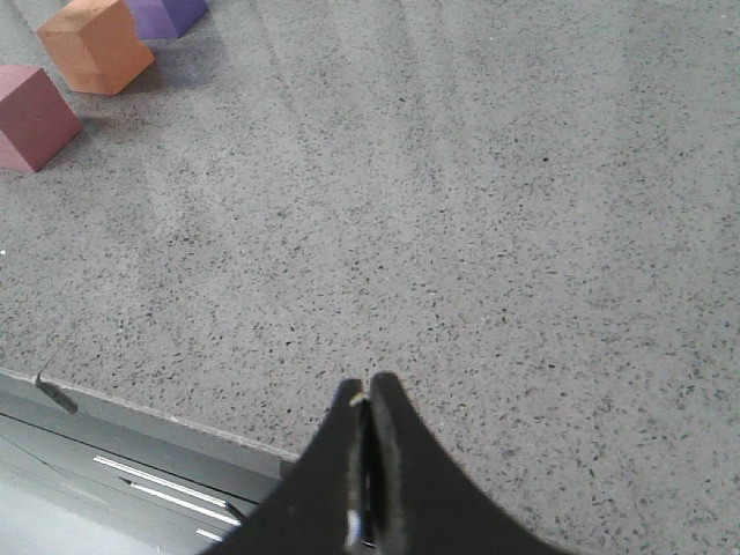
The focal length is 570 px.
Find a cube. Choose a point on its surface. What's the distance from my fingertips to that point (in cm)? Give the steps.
Where the fingertips would meet: pixel (380, 420), depth ≈ 11.7 cm
Cube: pixel (39, 121), depth ≈ 46.0 cm
Forward = object depth − fingertip depth = 46.0 − 11.7 = 34.3 cm
Right of the fingertips ≈ -26.4 cm
Down from the fingertips ≈ -14.6 cm
Total distance = √(forward² + right² + down²) = √(34.3² + (-26.4)² + (-14.6)²) = 45.7 cm
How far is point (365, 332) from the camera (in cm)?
29.4
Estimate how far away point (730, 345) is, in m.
0.249
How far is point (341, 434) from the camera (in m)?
0.089
